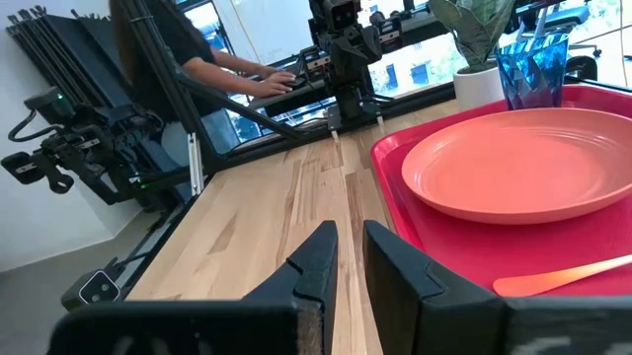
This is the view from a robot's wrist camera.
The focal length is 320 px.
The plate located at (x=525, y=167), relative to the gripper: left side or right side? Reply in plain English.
Right, that's it.
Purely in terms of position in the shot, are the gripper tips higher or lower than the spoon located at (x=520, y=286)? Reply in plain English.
In the shot, the gripper tips appear higher than the spoon located at (x=520, y=286).
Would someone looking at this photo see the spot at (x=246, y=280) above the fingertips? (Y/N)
N.
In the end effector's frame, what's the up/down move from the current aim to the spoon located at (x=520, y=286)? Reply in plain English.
You need 4.5 inches down.
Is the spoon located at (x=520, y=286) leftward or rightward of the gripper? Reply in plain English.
For the spoon located at (x=520, y=286), it's right.
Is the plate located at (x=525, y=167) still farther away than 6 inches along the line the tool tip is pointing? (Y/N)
Y.
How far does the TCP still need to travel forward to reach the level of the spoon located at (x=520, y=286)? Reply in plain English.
About 4.5 inches.
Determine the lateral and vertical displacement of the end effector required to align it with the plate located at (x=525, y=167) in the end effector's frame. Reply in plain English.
You'd move 9.5 inches right and 2.7 inches down.
